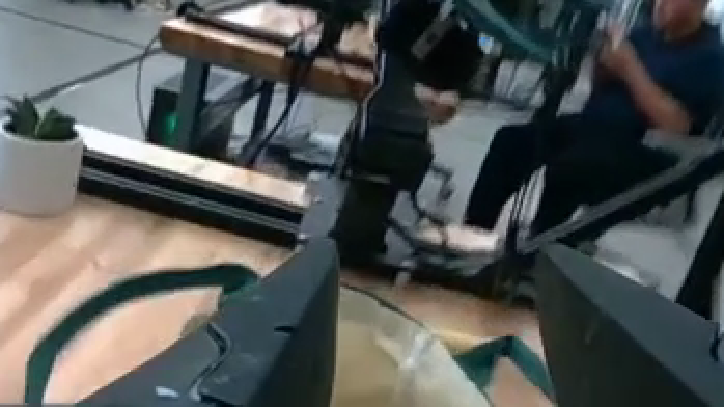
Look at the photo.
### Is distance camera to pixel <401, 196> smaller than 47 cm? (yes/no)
no

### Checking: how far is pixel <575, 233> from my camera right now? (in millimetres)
Depth: 690 mm.

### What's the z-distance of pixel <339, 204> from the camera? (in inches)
28.7 in.

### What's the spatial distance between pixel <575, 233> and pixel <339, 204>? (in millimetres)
Around 250 mm.

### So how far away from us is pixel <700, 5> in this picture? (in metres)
It's roughly 2.431 m from the lens.

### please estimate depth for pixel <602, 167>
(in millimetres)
About 2560 mm from the camera.

